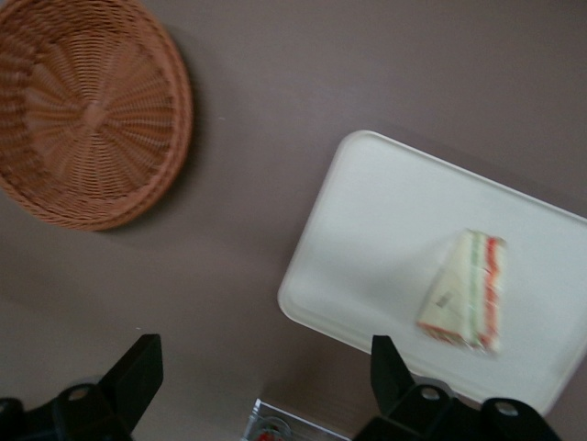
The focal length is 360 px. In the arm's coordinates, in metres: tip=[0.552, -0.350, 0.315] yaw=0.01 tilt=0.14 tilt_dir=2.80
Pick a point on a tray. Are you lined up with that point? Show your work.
Tray: pixel (377, 231)
Spot straight below the gripper: (316, 237)
Offset right in the image ~ 0.078 m
Offset up in the image ~ 0.009 m
Image right, in the arm's axes = (cos(yaw), sin(yaw)) = (cos(0.01), sin(0.01)) = (1.000, 0.010)
Image up, in the arm's axes = (-sin(yaw), cos(yaw)) = (-0.010, 1.000)
Move = offset right * image right + offset up * image up = 0.078 * (1.000, 0.010) + 0.009 * (-0.010, 1.000) = (0.078, 0.010) m
New position = tip + move = (0.552, -0.350) + (0.078, 0.010) = (0.630, -0.340) m
Distance to move = sqrt(0.078**2 + 0.010**2) = 0.079 m
Lined up (within 0.02 m)? 0.079 >= 0.02, so no
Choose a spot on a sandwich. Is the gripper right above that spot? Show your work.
Sandwich: pixel (467, 290)
Spot straight below the gripper: (316, 237)
Offset right in the image ~ 0.191 m
Offset up in the image ~ -0.066 m
Image right, in the arm's axes = (cos(yaw), sin(yaw)) = (cos(0.01), sin(0.01)) = (1.000, 0.010)
Image up, in the arm's axes = (-sin(yaw), cos(yaw)) = (-0.010, 1.000)
Move = offset right * image right + offset up * image up = 0.191 * (1.000, 0.010) + (-0.066) * (-0.010, 1.000) = (0.192, -0.064) m
New position = tip + move = (0.552, -0.350) + (0.192, -0.064) = (0.744, -0.414) m
Distance to move = sqrt(0.192**2 + (-0.064)**2) = 0.202 m
Lined up (within 0.02 m)? 0.202 >= 0.02, so no
